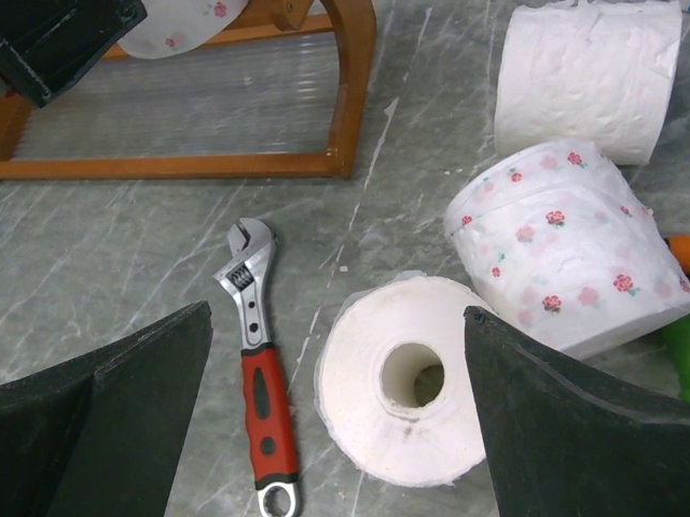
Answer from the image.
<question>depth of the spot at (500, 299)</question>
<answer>27.2 cm</answer>
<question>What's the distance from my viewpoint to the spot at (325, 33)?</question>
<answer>50.6 cm</answer>
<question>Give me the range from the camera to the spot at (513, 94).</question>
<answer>31.1 cm</answer>
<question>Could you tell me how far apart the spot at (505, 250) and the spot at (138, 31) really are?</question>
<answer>26.4 cm</answer>
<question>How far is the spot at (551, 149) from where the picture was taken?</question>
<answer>27.5 cm</answer>
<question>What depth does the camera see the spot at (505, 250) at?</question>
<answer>27.1 cm</answer>
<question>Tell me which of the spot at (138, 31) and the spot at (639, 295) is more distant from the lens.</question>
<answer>The spot at (138, 31)</answer>
